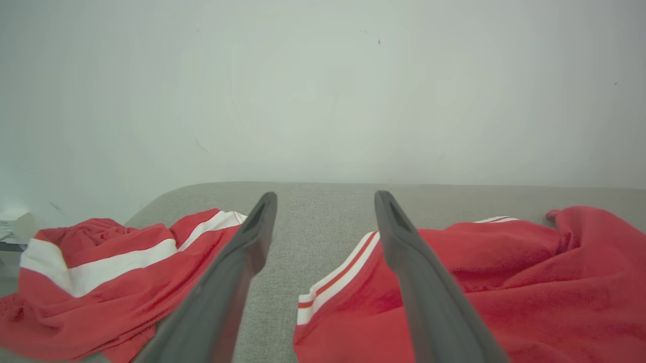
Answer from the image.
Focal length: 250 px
pixel 426,153 depth estimate	58.7 centimeters.
pixel 570,153 observed depth	58.8 centimeters.
pixel 535,266 depth value	20.8 centimeters.
pixel 87,13 range from camera	44.9 centimeters.
pixel 214,119 range from camera	54.6 centimeters.
distant one of pixel 409,201, pixel 141,49	Pixel 141,49.
